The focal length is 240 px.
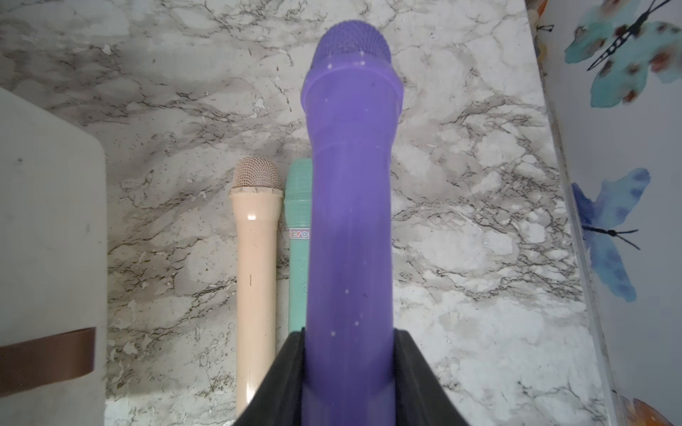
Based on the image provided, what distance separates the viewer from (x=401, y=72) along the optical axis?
0.936 ft

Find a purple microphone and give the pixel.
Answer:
(351,185)

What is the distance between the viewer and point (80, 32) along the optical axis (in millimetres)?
268

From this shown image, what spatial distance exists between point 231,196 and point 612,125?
42.9 centimetres

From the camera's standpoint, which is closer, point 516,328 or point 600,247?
point 516,328

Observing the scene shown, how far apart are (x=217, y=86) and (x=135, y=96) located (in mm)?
86

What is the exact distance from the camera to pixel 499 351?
0.24 metres

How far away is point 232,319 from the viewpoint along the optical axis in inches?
9.08

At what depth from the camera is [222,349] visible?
0.741ft

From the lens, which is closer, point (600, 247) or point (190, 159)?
point (190, 159)

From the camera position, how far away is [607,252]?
29.2 centimetres

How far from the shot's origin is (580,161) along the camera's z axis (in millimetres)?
316

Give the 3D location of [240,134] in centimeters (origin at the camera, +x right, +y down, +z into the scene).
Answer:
(-11.2, -7.9, 26.1)

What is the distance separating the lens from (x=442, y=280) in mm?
250

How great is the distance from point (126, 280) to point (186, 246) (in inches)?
2.38

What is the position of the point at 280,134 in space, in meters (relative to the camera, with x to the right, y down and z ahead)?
(-0.068, -0.079, 0.264)

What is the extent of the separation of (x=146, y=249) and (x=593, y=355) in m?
0.47

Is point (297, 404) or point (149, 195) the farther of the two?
point (149, 195)
